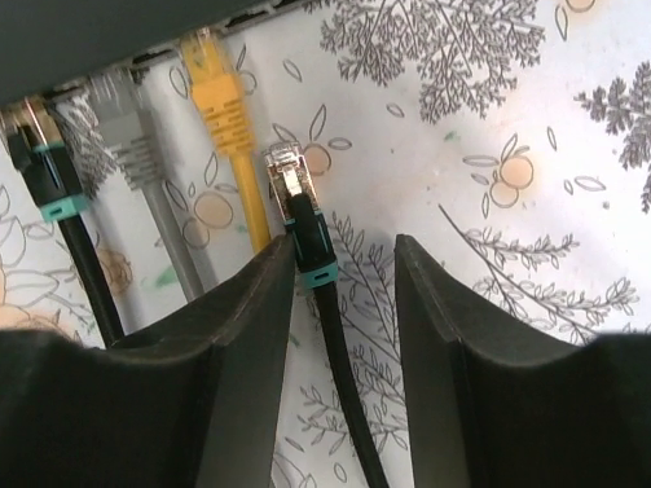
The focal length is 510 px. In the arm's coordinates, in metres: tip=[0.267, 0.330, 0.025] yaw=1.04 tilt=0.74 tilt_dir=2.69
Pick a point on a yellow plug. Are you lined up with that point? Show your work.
Yellow plug: pixel (216, 87)
Spot straight below the gripper: (346, 239)
Gap right in the picture ≈ -0.033 m
Gap up in the picture ≈ 0.047 m
Picture right, in the arm's axes = (cos(yaw), sin(yaw)) = (cos(1.04), sin(1.04)) = (0.506, 0.862)
Picture up, in the arm's axes = (-sin(yaw), cos(yaw)) = (-0.862, 0.506)
Move = gap right × picture right + gap up × picture up = -0.033 × (0.506, 0.862) + 0.047 × (-0.862, 0.506) = (-0.057, -0.005) m
Target = tip + move = (0.267, 0.330) + (-0.057, -0.005) = (0.210, 0.325) m
Length of the move = √((-0.057)² + (-0.005)²) = 0.057 m
Lined up (within 0.02 m)? 0.057 ≥ 0.02, so no
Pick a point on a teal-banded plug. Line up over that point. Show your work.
Teal-banded plug: pixel (289, 174)
Spot straight below the gripper: (346, 239)
Gap right in the picture ≈ -0.016 m
Gap up in the picture ≈ 0.022 m
Picture right, in the arm's axes = (cos(yaw), sin(yaw)) = (cos(1.04), sin(1.04)) = (0.506, 0.862)
Picture up, in the arm's axes = (-sin(yaw), cos(yaw)) = (-0.862, 0.506)
Move = gap right × picture right + gap up × picture up = -0.016 × (0.506, 0.862) + 0.022 × (-0.862, 0.506) = (-0.027, -0.003) m
Target = tip + move = (0.267, 0.330) + (-0.027, -0.003) = (0.240, 0.327) m
Length of the move = √((-0.027)² + (-0.003)²) = 0.027 m
Lined up already (within 0.02 m)? 0.027 ≥ 0.02, so no
